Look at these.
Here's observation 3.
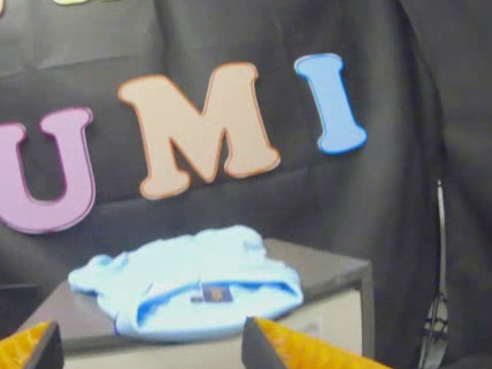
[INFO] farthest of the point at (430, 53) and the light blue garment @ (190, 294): The point at (430, 53).
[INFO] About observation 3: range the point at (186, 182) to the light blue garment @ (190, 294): 0.519 meters.
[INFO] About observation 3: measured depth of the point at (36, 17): 0.759 meters.
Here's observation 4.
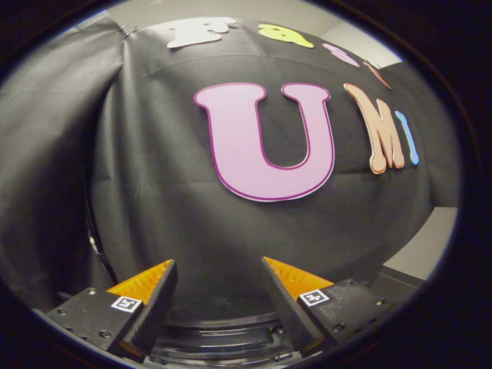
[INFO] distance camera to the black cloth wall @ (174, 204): 0.293 meters.
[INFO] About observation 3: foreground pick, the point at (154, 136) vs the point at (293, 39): The point at (154, 136).
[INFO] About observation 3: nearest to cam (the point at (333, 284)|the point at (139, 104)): The point at (333, 284).
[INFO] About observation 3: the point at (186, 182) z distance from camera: 0.843 meters.
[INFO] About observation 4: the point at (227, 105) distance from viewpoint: 0.305 meters.
